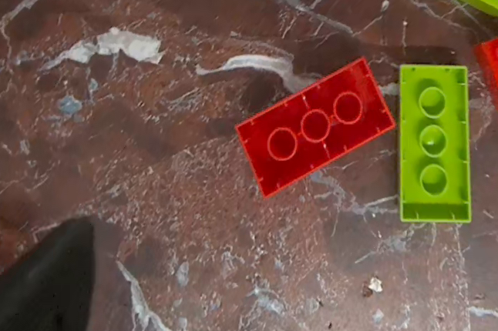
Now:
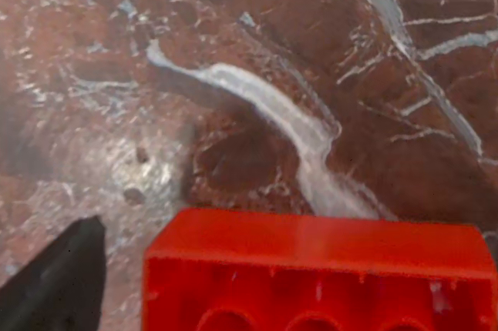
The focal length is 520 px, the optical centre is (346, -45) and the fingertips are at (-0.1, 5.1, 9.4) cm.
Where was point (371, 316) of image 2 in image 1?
[330, 100]
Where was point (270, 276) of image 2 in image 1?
[287, 107]
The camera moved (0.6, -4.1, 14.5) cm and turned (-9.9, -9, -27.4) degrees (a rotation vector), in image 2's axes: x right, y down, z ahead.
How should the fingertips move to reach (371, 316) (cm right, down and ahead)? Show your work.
Match in image 1: (330, 100)
Lens distortion: small
With the camera's turn undone = (330, 100) rotated by (9.9, 9, 27.4) degrees = (366, 6)
Shift in y = 6 - 316 = -310 px
Pixels from centre = 6 - (-45) = 51 px
Depth = (focal length * move down - pixels from centre * move ahead) / shift = (520 * (-4.1) - 51 * 14.5) / (-310) = (-2132 - 739.5) / (-310) = -2871.5 / (-310) = 9.3 cm
Right of the camera: about 0.5 cm
Down from the camera: about 6.0 cm
Offset = (right, down, depth) - fingertips = (0.5, 6.0, 9.3) - (-0.1, 5.1, 9.4) = (0.6, 0.9, -0.1) cm
Is that point where the fingertips would close? yes
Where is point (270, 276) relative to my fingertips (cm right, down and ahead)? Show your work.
Match in image 1: (287, 107)
Lens distortion: small
With the camera's turn undone = (287, 107) rotated by (9.9, 9, 27.4) degrees = (327, -8)
Shift in y = -8 - 276 = -284 px
Pixels from centre = -8 - (-45) = 37 px
Depth = (focal length * move down - pixels from centre * move ahead) / shift = (520 * (-4.1) - 37 * 14.5) / (-284) = (-2132 - 536.5) / (-284) = -2668.5 / (-284) = 9.4 cm
Right of the camera: about -1.4 cm
Down from the camera: about 5.5 cm
Offset = (right, down, depth) - fingertips = (-1.4, 5.5, 9.4) - (-0.1, 5.1, 9.4) = (-1.3, 0.4, 0.0) cm
Is that point where the fingertips would close? yes
